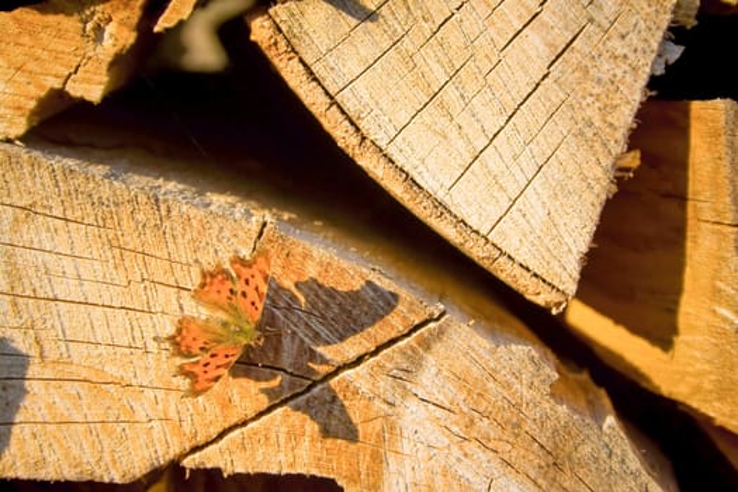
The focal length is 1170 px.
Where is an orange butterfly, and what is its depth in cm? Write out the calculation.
Pixel: (225, 319)
Opposite edges: (191, 391), (262, 253)
Apparent size = sqrt((262 - 191)^2 + (391 - 253)^2) = 155 px
Physical size ≈ 4.6 cm
Depth = focal length * physical size / apparent size = 1170 * 4.6 / 155 = 34.7 cm
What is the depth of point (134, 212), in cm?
35.4
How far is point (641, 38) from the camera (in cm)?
38.9
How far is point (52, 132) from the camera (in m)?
0.389
